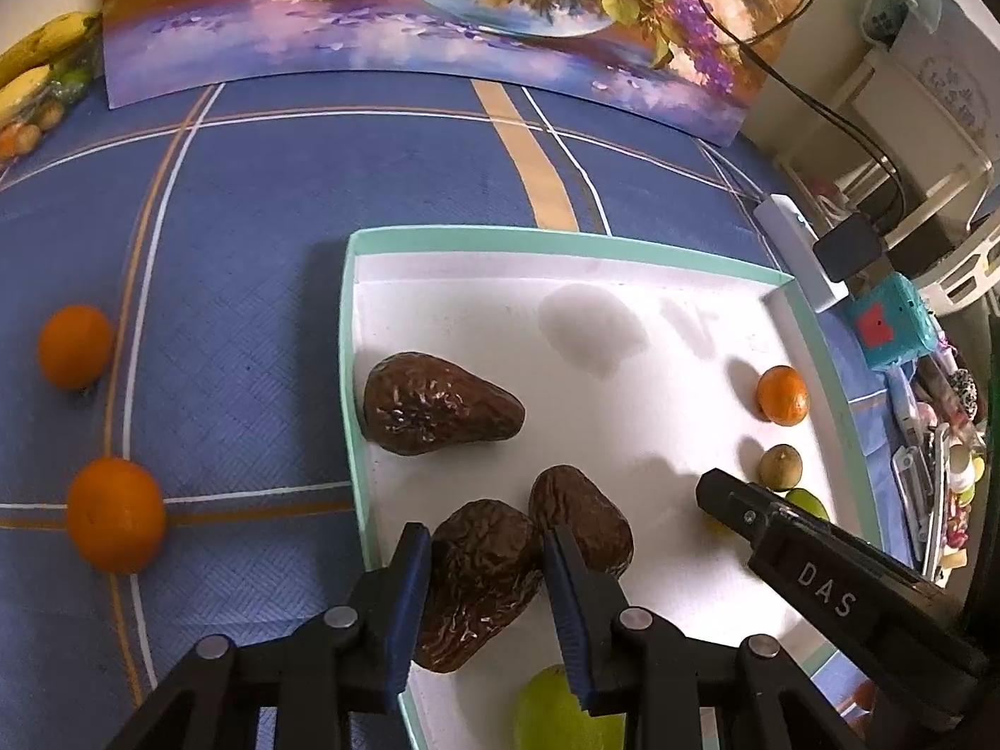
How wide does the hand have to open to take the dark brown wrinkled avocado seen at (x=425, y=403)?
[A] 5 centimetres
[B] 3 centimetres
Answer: B
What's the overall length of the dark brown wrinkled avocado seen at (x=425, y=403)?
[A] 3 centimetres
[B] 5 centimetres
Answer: B
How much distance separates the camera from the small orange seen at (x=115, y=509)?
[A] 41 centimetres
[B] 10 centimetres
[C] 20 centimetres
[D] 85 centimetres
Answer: B
